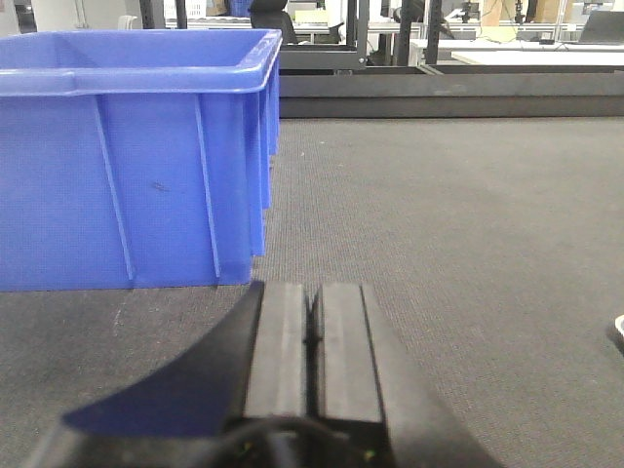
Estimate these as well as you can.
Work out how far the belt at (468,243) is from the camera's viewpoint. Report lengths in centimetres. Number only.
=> 46.1
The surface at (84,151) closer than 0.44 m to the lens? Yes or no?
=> Yes.
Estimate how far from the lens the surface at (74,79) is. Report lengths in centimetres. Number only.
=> 29.0
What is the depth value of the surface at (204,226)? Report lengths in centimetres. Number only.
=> 35.6
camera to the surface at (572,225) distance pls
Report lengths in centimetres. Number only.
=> 50.1
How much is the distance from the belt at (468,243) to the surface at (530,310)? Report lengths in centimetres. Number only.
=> 11.0
